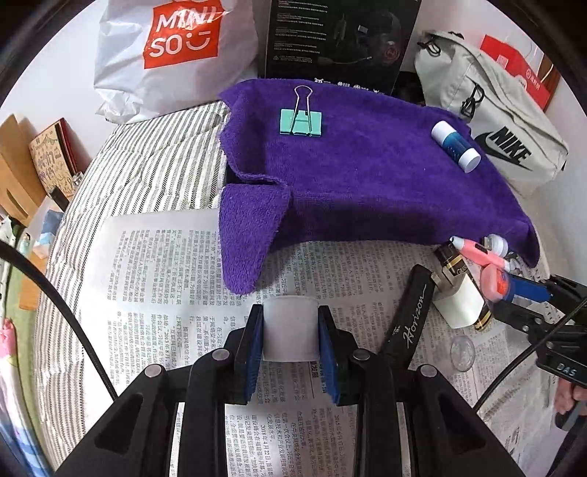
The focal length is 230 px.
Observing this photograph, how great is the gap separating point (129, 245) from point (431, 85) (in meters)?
0.480

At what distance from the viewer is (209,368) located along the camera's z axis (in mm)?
69

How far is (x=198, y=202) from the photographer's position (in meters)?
0.162

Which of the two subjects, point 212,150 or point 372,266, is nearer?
point 372,266

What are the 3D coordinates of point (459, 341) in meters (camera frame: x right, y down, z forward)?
(0.127, 0.064, 0.124)

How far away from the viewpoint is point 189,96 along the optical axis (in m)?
0.213

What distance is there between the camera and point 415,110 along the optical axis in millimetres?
237

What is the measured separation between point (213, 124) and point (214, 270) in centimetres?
18.7

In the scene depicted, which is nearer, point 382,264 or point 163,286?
point 163,286

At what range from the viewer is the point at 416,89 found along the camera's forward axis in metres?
0.302

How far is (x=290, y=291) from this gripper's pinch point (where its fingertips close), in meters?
0.014

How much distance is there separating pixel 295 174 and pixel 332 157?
0.147ft

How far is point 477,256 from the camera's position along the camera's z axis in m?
0.149

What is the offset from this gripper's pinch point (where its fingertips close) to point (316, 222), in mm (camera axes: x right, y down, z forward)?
(16, -54, 2)

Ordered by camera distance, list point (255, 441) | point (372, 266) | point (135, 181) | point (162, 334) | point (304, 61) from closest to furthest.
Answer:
point (255, 441)
point (162, 334)
point (372, 266)
point (135, 181)
point (304, 61)

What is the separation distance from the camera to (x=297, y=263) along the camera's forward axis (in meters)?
0.143

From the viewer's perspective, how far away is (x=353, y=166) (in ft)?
0.616

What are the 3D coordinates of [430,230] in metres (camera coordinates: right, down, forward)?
(0.107, -0.019, 0.146)

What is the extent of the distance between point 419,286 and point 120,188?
265 mm

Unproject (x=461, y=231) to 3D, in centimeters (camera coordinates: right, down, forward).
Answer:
(14.3, -2.0, 14.7)

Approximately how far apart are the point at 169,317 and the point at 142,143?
21.1 cm

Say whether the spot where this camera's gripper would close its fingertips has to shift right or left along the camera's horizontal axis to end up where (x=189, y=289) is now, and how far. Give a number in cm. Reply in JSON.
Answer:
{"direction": "left", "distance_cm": 6.1}

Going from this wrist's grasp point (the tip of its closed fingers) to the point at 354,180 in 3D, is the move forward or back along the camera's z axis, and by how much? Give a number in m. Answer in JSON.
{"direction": "forward", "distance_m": 0.048}

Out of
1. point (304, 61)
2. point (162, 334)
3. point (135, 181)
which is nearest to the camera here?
point (162, 334)

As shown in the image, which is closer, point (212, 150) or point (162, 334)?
point (162, 334)

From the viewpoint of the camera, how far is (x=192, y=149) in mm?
193

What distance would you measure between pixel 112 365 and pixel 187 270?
0.085 metres
